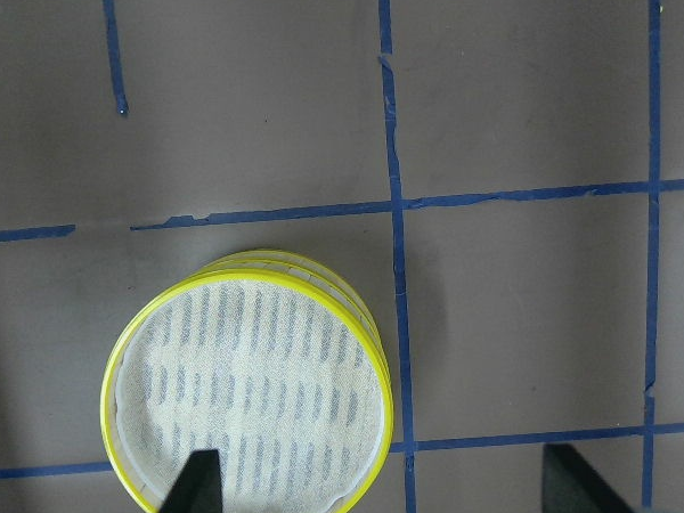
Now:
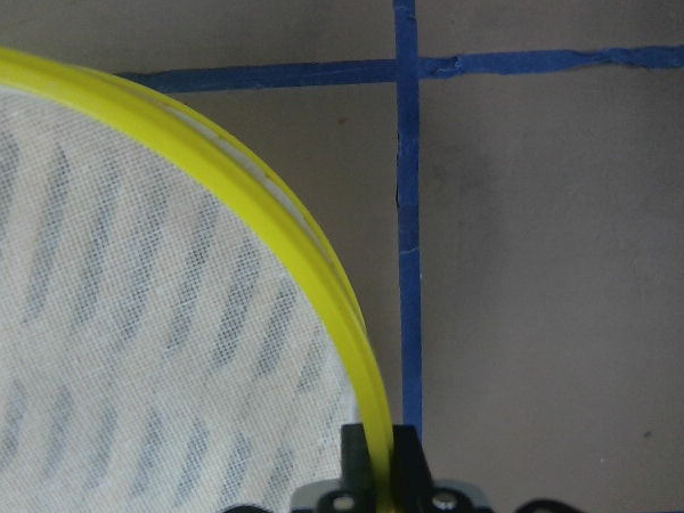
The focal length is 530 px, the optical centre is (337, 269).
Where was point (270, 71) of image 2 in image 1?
[330, 208]
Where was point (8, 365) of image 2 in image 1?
[234, 350]
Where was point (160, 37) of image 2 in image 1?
[276, 193]
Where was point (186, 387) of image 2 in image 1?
[306, 357]
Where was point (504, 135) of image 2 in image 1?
[447, 235]
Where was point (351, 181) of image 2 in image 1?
[370, 260]
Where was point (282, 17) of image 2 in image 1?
[335, 183]
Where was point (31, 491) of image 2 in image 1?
[240, 404]
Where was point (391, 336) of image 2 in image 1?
[393, 338]
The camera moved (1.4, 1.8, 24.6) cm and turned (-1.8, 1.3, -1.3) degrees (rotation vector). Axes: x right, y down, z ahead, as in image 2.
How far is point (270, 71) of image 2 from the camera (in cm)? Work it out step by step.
Same point in image 1: (330, 208)
Lens distortion: small
Corrected for the turn = (330, 208) rotated by (1.8, -1.3, 1.3) degrees = (319, 191)
Shift in y = 191 - 71 = 120 px
Pixels from centre = 191 - 269 = -78 px
Depth = (focal length * move down - pixels from centre * move ahead) / shift = (530 * 1.8 - (-78) * 24.6) / 120 = (954 - (-1918.8)) / 120 = 2872.8 / 120 = 23.9 cm
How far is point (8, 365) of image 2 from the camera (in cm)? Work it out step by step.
Same point in image 1: (234, 350)
Lens distortion: small
Corrected for the turn = (234, 350) rotated by (1.8, -1.3, 1.3) degrees = (220, 331)
Shift in x = 220 - 8 = 212 px
Pixels from centre = 220 - 337 = -117 px
Depth = (focal length * move right - pixels from centre * move ahead) / shift = (530 * 1.4 - (-117) * 24.6) / 212 = (742 - (-2878.2)) / 212 = 3620.2 / 212 = 17.1 cm
